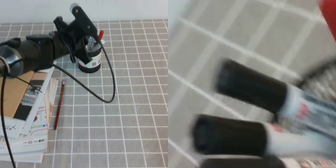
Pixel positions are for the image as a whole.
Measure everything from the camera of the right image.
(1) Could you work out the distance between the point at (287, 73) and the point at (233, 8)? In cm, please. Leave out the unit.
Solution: 9.5
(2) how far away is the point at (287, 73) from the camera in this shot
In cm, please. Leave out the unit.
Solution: 35.7
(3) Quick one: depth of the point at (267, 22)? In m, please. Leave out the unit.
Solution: 0.388
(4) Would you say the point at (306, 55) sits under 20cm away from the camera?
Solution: no
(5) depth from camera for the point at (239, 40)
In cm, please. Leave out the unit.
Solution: 39.6
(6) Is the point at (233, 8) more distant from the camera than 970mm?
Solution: no
